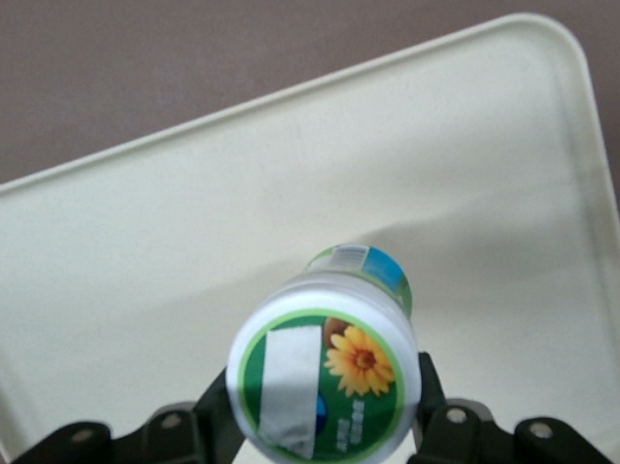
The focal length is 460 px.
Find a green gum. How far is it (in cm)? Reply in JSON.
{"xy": [326, 384], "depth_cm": 12.3}
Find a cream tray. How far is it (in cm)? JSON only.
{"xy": [473, 165], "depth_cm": 24.7}
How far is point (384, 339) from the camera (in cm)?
12.1
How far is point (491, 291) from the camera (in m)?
0.261
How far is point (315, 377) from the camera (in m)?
0.123
